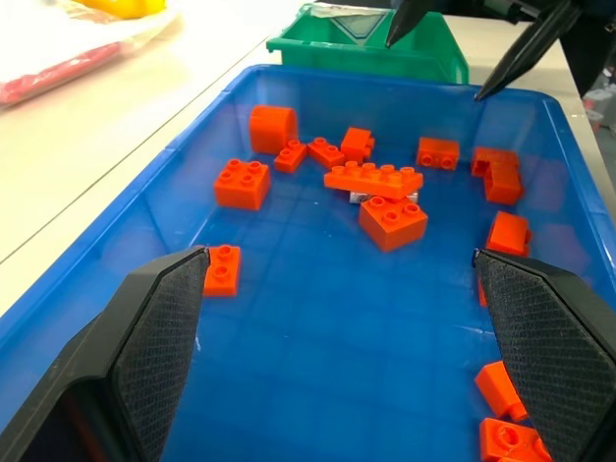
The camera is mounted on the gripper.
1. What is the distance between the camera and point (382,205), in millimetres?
Estimated at 250 millimetres.
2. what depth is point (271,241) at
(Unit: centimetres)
The camera is 25.3 centimetres from point (271,241).
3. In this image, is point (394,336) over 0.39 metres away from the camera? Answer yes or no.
no
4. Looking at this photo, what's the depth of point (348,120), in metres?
Maybe 0.324 metres.
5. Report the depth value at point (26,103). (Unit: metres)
0.408 metres from the camera.
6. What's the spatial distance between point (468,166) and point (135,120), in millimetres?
roughly 318 millimetres
